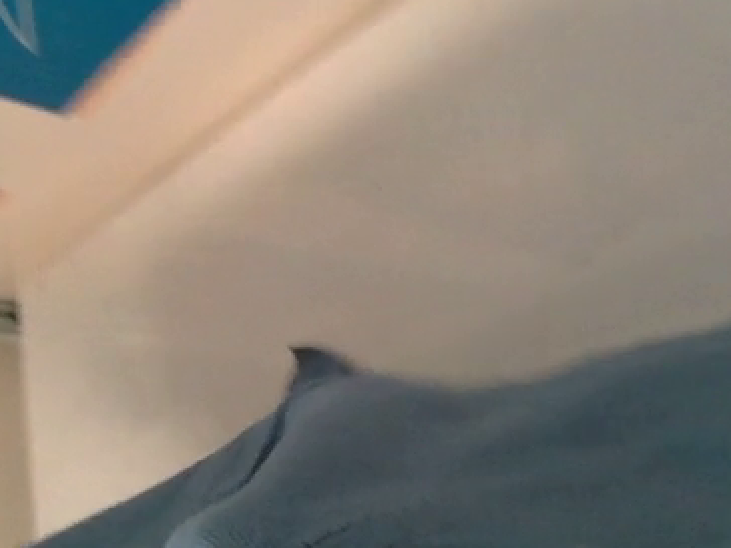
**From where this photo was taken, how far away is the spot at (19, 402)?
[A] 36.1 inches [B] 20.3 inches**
[A] 36.1 inches

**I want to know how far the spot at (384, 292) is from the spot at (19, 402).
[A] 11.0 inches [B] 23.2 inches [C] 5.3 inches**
[B] 23.2 inches

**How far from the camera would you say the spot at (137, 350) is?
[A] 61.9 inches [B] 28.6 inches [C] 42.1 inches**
[B] 28.6 inches

